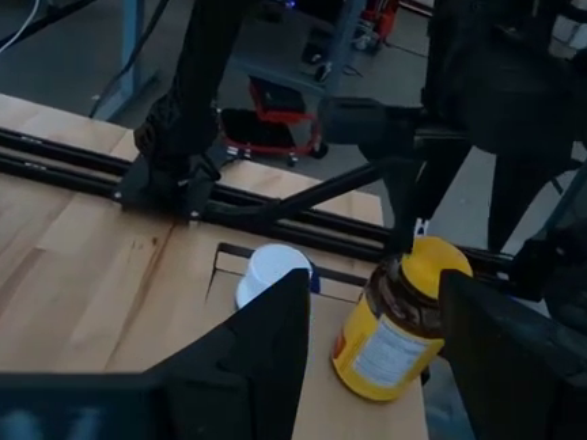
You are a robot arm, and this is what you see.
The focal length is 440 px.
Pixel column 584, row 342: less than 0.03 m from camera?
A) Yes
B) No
B) No
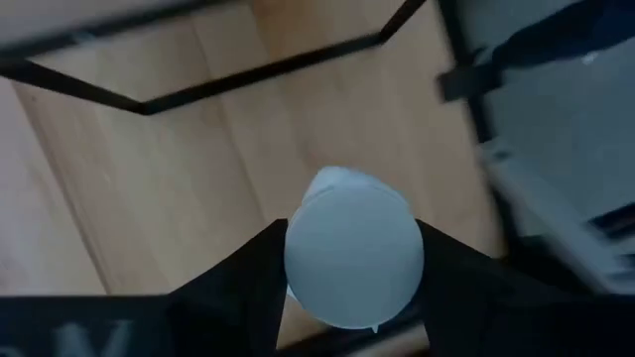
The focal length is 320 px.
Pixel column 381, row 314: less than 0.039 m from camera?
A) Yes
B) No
B) No
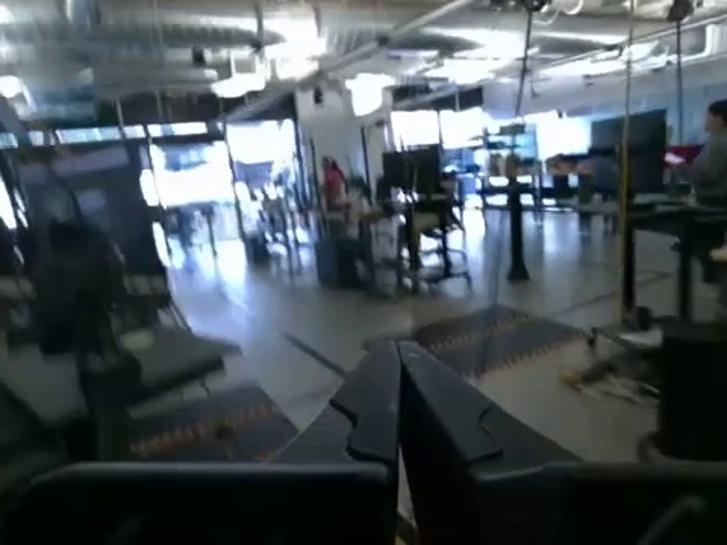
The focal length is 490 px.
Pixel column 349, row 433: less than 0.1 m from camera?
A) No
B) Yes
B) Yes
